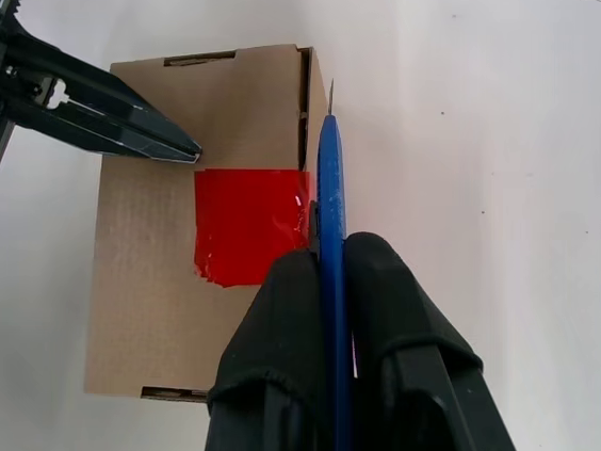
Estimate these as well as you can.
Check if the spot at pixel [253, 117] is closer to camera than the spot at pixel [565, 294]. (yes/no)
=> Yes.
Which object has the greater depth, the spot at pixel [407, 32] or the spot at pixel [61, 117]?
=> The spot at pixel [407, 32] is more distant.
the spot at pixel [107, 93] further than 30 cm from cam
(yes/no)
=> No.
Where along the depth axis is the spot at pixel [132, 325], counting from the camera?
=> It's 15.7 cm away.
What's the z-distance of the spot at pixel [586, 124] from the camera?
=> Depth: 21.4 cm.
